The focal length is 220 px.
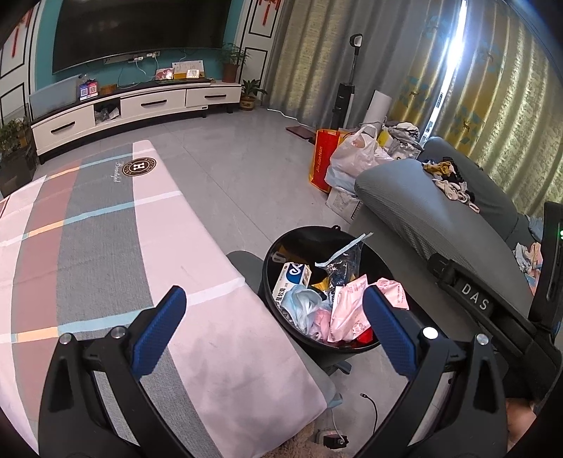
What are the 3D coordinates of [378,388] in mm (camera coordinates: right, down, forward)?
(345, 534, 502)

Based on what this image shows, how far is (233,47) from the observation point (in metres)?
1.664

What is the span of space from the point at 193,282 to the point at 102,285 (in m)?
0.129

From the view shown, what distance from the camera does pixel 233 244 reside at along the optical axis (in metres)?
0.833

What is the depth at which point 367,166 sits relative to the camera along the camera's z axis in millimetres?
869

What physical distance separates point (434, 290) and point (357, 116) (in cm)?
164.4

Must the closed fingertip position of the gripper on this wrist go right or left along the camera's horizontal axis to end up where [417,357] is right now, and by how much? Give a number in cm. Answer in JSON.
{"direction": "right", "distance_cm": 5.2}

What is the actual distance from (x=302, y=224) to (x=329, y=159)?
0.420 meters

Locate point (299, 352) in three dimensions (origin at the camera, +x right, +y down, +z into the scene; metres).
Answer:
(0.030, 0.142, 0.214)

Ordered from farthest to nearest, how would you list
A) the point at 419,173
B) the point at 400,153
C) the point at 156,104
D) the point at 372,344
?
the point at 156,104, the point at 400,153, the point at 419,173, the point at 372,344

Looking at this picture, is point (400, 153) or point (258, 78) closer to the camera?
point (400, 153)

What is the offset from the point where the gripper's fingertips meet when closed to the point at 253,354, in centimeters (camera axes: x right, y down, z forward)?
(-2.2, 10.2, 7.3)

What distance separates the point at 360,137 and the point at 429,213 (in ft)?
1.699

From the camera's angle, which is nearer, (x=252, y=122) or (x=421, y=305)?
(x=421, y=305)

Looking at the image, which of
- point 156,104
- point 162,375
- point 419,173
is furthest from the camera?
point 156,104

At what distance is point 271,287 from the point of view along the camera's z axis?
352mm

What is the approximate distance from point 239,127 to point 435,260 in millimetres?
1924

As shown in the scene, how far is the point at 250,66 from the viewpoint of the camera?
6.480 feet

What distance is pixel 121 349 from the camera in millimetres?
54

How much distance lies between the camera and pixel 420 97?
117.9 cm

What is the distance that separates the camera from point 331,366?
33.8 centimetres

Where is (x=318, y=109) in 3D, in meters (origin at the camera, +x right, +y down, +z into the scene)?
(0.477, -1.239, 2.004)

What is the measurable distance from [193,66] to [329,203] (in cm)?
184.8

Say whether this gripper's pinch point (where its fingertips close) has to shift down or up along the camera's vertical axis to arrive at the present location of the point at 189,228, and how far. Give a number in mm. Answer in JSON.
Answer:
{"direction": "up", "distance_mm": 33}

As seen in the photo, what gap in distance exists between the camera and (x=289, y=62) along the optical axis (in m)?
1.966

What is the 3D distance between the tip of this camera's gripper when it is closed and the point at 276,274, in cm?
24.2

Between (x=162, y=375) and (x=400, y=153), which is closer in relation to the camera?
(x=162, y=375)
